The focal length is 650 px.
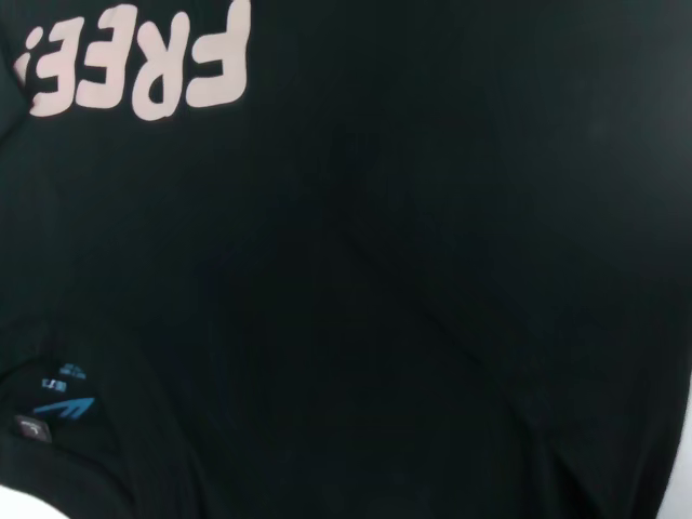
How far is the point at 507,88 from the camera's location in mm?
227

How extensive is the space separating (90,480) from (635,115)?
25.8 centimetres

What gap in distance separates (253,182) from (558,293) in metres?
0.134

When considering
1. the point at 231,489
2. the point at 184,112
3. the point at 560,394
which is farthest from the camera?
the point at 184,112

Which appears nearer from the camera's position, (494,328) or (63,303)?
(494,328)

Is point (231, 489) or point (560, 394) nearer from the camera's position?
point (560, 394)

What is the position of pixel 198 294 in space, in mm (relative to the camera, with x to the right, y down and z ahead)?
(-66, 14, 279)

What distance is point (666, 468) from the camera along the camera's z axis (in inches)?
7.55

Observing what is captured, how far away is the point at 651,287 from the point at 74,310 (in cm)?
25.2

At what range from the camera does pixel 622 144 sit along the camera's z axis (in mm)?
206

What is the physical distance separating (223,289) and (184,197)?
0.166 feet

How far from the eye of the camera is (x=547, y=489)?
201mm

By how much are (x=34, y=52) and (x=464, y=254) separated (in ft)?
0.948

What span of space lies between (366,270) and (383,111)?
6.2 cm

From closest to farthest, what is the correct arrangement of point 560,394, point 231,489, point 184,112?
1. point 560,394
2. point 231,489
3. point 184,112

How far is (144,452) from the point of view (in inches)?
10.85

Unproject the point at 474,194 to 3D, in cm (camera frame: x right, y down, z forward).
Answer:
(4.2, -2.3, 22.6)

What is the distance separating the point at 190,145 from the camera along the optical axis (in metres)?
0.298

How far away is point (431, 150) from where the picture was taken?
237mm

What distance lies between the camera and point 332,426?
9.31 inches

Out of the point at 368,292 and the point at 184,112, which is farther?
the point at 184,112

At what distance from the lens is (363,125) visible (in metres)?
0.254

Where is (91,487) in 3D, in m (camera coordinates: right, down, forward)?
(-0.112, 0.097, 0.285)
